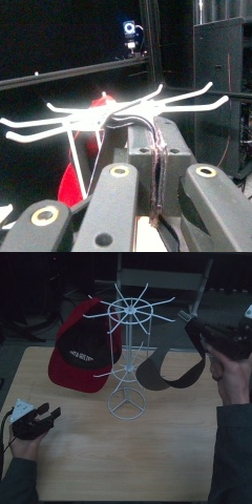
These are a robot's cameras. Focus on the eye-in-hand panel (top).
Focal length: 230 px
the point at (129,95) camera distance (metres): 1.52
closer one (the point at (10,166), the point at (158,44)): point at (10,166)
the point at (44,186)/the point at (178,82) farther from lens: point at (178,82)
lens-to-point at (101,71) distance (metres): 1.38
